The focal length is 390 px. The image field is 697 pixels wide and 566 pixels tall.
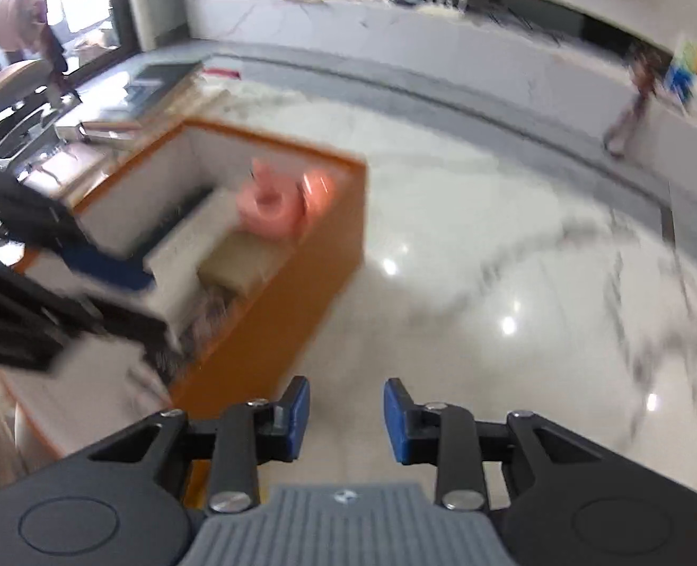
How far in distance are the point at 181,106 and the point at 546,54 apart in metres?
1.361

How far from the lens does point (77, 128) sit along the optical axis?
1.693 feet

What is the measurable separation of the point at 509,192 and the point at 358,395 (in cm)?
32.2

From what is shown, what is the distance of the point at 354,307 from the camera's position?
0.357 metres

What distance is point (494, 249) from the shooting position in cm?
40.2

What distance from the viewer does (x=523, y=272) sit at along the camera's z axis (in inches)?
15.08

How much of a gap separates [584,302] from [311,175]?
0.976 feet

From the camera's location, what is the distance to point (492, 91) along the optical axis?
1461 millimetres

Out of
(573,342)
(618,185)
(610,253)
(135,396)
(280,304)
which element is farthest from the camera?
(618,185)

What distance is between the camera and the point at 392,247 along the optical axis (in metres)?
0.402

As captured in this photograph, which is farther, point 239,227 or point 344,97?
point 344,97

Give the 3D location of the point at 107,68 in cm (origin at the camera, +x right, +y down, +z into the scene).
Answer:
(-157.8, -143.0, 198.3)

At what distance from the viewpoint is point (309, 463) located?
0.271 m

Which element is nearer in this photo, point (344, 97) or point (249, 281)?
point (249, 281)

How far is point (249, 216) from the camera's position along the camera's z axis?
33.5cm

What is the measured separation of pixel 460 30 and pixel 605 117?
680 mm

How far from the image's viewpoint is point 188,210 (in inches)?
15.16

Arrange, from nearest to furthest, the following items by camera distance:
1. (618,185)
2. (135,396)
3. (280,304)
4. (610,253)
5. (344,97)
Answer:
(280,304)
(135,396)
(610,253)
(618,185)
(344,97)

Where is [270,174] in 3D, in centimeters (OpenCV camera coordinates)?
(-7.0, -9.7, 34.3)

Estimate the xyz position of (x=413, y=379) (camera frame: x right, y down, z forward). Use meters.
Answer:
(0.053, 0.078, 0.314)

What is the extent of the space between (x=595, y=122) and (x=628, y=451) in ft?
4.876

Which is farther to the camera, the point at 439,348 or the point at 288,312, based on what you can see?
the point at 439,348

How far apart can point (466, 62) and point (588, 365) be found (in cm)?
152.3
